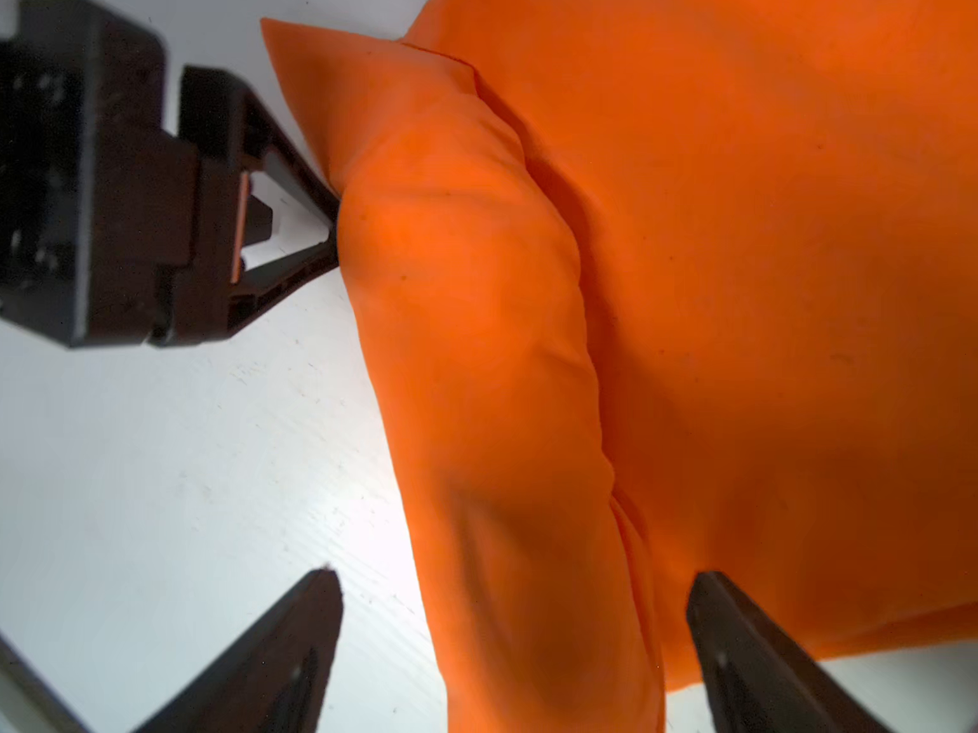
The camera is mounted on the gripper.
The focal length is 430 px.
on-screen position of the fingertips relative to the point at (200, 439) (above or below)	Below.
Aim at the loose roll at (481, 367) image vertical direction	Up.
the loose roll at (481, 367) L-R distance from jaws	Left 1.0 cm.
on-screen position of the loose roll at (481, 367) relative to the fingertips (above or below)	Above.
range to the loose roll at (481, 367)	13.1 cm.
